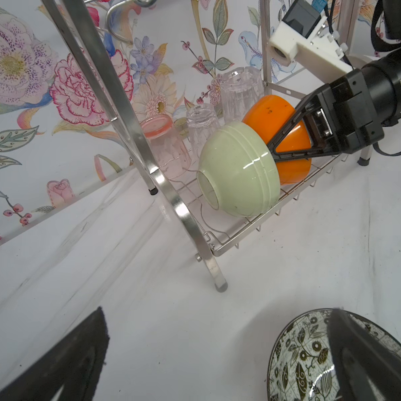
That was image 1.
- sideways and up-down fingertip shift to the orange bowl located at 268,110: Right 0.064 m / up 0.051 m
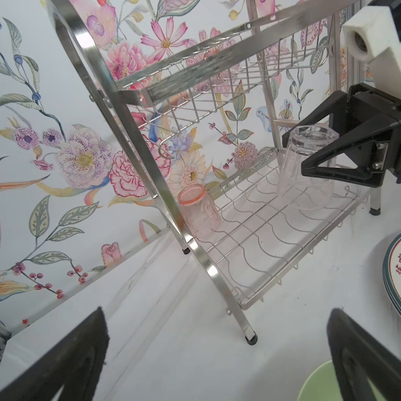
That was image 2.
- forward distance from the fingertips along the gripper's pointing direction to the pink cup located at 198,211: 0.302 m
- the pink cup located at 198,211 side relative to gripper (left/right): Left
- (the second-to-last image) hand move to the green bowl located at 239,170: Right 0.025 m / up 0.007 m / forward 0.149 m
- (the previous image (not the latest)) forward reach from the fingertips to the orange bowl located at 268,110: 0.218 m
